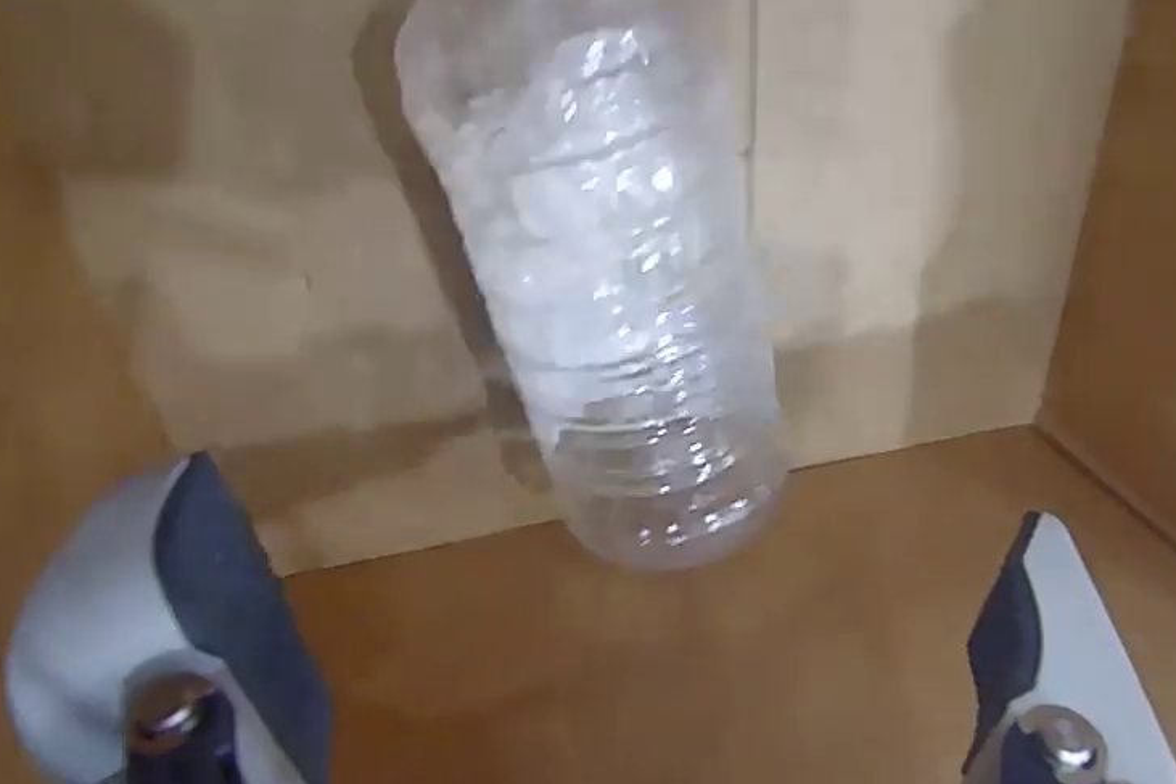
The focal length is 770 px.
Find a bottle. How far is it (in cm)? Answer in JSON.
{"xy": [568, 118], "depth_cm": 15.8}
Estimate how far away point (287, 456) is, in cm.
23.3
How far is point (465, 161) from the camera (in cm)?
16.5
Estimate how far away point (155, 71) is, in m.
0.17
